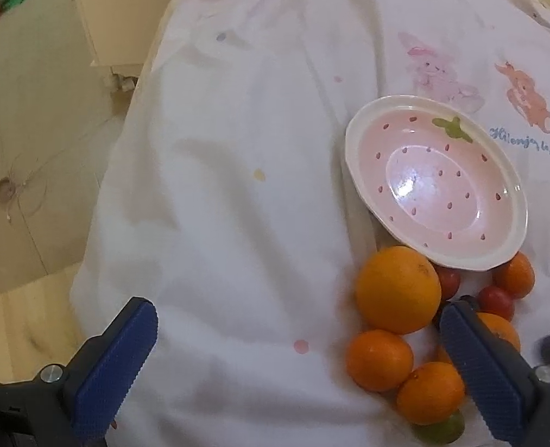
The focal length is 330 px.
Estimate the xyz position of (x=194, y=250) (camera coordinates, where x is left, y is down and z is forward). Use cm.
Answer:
(5.4, 1.8, 22.0)

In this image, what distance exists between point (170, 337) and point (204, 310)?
0.029 meters

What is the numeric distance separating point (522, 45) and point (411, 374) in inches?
25.45

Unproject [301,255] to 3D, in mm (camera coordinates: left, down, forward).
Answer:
(-18, 22, 233)

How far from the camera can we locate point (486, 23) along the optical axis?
46.3cm

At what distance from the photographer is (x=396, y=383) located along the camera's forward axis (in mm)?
183

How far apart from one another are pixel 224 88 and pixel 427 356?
0.913 ft

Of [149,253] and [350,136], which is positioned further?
[350,136]

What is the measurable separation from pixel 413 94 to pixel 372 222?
0.625ft

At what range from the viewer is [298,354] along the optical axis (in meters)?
0.206

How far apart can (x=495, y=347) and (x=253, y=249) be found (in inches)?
6.84

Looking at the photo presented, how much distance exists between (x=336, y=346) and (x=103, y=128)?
0.964 m

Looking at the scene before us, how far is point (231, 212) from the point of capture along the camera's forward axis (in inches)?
9.27

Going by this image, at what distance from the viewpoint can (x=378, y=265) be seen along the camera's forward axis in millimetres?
210

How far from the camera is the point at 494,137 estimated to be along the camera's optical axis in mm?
327

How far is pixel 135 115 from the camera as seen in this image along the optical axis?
0.312 metres

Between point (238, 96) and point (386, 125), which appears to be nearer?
point (238, 96)

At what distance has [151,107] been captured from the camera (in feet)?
0.967

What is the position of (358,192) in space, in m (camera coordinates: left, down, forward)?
(-0.063, -0.023, 0.247)

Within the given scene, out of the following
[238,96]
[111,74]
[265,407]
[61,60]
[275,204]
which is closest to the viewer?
[265,407]

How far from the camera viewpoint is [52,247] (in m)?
0.730

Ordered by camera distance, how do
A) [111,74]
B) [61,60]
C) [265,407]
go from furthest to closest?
[61,60]
[111,74]
[265,407]

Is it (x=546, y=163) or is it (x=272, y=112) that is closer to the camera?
(x=272, y=112)
